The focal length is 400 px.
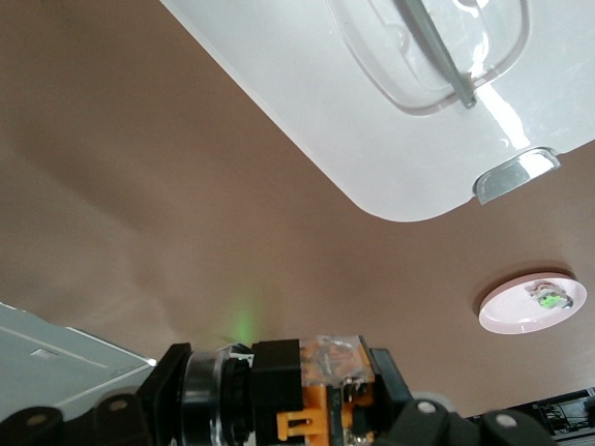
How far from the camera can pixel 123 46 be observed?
38.9cm

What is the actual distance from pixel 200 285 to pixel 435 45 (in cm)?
54.8

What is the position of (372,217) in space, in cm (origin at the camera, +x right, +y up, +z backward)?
(10.5, 0.7, -56.2)

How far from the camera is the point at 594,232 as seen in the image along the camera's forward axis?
0.591 m

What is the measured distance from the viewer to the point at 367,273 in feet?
2.141

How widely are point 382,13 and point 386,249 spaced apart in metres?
0.422

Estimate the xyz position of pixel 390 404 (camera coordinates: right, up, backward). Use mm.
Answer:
(28, -54, -118)

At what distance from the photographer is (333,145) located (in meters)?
0.292

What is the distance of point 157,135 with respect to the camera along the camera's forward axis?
46.0 centimetres

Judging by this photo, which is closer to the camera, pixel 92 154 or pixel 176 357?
pixel 176 357

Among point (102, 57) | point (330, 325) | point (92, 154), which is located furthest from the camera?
point (330, 325)

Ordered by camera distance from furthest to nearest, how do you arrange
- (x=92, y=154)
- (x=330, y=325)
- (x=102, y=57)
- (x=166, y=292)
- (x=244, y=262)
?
(x=330, y=325) → (x=166, y=292) → (x=244, y=262) → (x=92, y=154) → (x=102, y=57)

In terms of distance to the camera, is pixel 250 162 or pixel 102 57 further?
pixel 250 162

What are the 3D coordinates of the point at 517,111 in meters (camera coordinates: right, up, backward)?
(0.153, 0.078, -0.274)

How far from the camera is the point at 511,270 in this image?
0.655 meters

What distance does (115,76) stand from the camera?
0.411m

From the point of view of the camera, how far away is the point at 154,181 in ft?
1.669

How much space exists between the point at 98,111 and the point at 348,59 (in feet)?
1.028

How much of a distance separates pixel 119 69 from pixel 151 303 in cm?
42.5

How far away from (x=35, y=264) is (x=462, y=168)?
0.627 m

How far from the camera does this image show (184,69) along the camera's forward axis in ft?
1.335

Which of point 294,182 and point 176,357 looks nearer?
point 176,357

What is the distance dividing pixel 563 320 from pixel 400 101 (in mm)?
691
